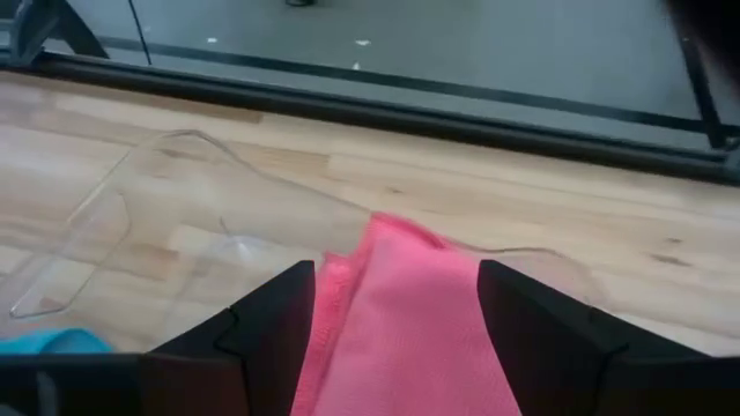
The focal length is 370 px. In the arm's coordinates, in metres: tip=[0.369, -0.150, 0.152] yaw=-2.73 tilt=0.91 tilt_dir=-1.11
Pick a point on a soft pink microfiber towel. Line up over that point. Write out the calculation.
Soft pink microfiber towel: at (401, 359)
Where the gripper would land: (400, 321)
Error right in the image ~ -0.001 m
Error up in the image ~ -0.014 m
Image right, in the arm's axes = (cos(yaw), sin(yaw)) = (cos(-2.73), sin(-2.73)) = (-0.916, -0.400)
Image up, in the arm's axes = (-sin(yaw), cos(yaw)) = (0.400, -0.916)
Move = error right * image right + error up * image up = -0.001 * (-0.916, -0.400) + (-0.014) * (0.400, -0.916) = (-0.005, 0.013) m
Target = tip + move = (0.369, -0.150) + (-0.005, 0.013) = (0.364, -0.137) m
Length of the move = sqrt((-0.005)**2 + 0.013**2) = 0.014 m
Already lined up (within 0.02 m)? 0.014 < 0.02, so yes
